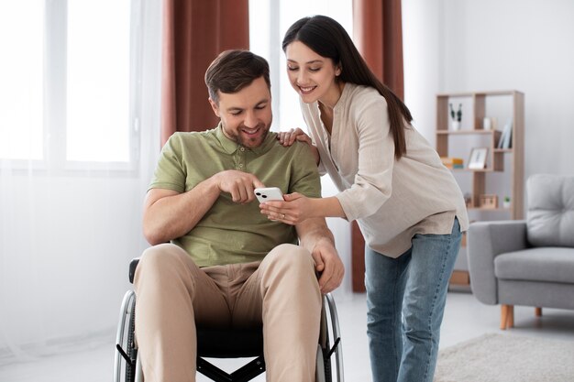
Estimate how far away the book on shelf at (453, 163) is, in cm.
548.4
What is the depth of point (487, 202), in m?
5.46
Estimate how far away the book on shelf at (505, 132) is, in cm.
534.8
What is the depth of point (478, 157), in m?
5.49
